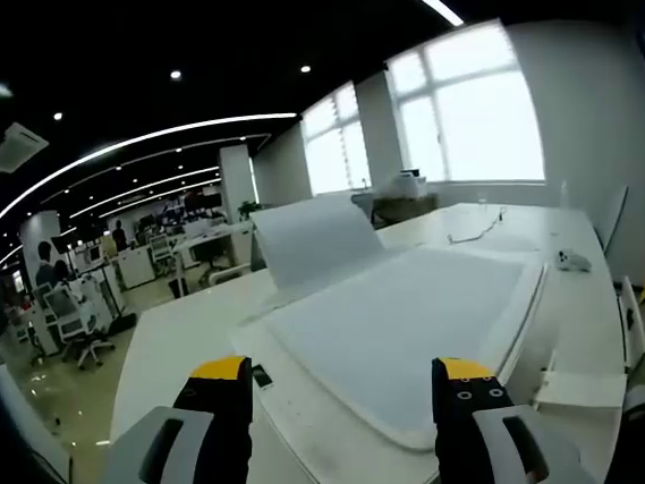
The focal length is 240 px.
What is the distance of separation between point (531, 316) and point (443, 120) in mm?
2719

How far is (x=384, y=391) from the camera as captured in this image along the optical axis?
0.138m

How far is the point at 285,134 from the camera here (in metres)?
5.076

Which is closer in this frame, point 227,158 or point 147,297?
point 147,297

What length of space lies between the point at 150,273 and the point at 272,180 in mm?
3818

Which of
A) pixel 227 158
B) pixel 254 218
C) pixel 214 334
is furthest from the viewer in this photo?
pixel 227 158

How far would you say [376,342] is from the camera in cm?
19.4

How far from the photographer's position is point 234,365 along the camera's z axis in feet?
0.301

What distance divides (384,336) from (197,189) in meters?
6.240

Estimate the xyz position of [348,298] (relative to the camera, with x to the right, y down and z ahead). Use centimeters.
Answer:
(3.2, 7.0, 29.0)

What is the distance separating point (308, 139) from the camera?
14.642 ft

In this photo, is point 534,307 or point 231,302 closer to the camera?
point 534,307

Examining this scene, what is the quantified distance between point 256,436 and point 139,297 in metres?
4.569

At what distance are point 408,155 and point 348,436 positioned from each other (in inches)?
120.79

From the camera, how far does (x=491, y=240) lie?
791 millimetres

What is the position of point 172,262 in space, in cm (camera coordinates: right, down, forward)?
(-317.3, 39.9, 434.1)

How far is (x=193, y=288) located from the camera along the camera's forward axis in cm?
310.1

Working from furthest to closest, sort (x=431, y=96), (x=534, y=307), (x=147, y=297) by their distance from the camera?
(x=147, y=297) → (x=431, y=96) → (x=534, y=307)

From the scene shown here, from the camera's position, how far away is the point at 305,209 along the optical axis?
1.452ft

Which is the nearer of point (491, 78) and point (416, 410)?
point (416, 410)

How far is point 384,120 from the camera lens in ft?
9.238

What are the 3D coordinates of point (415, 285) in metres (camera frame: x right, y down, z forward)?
(0.119, 0.055, 0.287)

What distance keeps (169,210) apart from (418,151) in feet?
17.714
